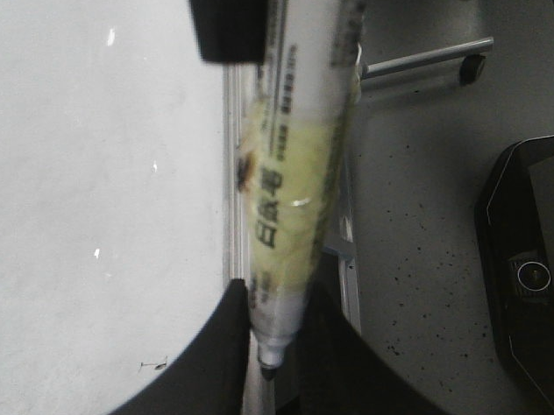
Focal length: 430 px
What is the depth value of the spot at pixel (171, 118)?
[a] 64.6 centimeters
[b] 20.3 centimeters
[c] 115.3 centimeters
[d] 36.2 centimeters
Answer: [b] 20.3 centimeters
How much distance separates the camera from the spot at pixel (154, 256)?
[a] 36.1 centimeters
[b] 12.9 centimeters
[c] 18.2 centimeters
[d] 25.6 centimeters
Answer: [c] 18.2 centimeters
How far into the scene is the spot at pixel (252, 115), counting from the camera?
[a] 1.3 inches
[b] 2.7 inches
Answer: [b] 2.7 inches
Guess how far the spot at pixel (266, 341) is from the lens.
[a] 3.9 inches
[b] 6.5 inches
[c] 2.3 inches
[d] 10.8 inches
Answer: [a] 3.9 inches
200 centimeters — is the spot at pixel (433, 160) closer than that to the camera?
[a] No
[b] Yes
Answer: [b] Yes
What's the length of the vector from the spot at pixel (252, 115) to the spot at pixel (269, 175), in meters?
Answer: 0.010 meters
